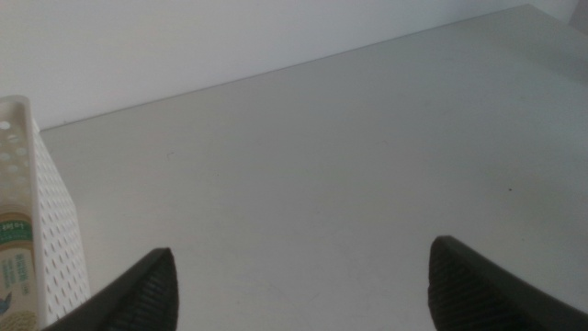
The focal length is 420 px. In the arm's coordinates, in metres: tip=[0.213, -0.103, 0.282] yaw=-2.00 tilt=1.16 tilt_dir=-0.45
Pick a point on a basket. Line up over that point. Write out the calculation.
Basket: pixel (31, 183)
Spot straight below the gripper: below the picture
Offset right in the picture ≈ -0.197 m
Offset up in the picture ≈ 0.154 m
Picture right, in the arm's axes = (cos(yaw), sin(yaw)) = (cos(-2.00), sin(-2.00)) = (-0.416, -0.909)
Picture up, in the arm's axes = (-sin(yaw), cos(yaw)) = (0.909, -0.416)
Move = offset right · picture right + offset up · picture up = -0.197 · (-0.416, -0.909) + 0.154 · (0.909, -0.416) = (0.222, 0.115) m
New position = tip + move = (0.213, -0.103) + (0.222, 0.115) = (0.435, 0.012) m
Length of the move = √(0.222² + 0.115²) = 0.250 m
Lined up before the move (within 0.02 m)? 0.250 ≥ 0.02, so no
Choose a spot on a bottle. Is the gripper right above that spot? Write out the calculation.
Bottle: pixel (16, 256)
Spot straight below the gripper: below the picture
Offset right in the picture ≈ -0.234 m
Offset up in the picture ≈ 0.138 m
Picture right, in the arm's axes = (cos(yaw), sin(yaw)) = (cos(-2.00), sin(-2.00)) = (-0.416, -0.909)
Picture up, in the arm's axes = (-sin(yaw), cos(yaw)) = (0.909, -0.416)
Move = offset right · picture right + offset up · picture up = -0.234 · (-0.416, -0.909) + 0.138 · (0.909, -0.416) = (0.223, 0.155) m
New position = tip + move = (0.213, -0.103) + (0.223, 0.155) = (0.436, 0.052) m
Length of the move = √(0.223² + 0.155²) = 0.272 m
Lined up (within 0.02 m)? 0.272 ≥ 0.02, so no
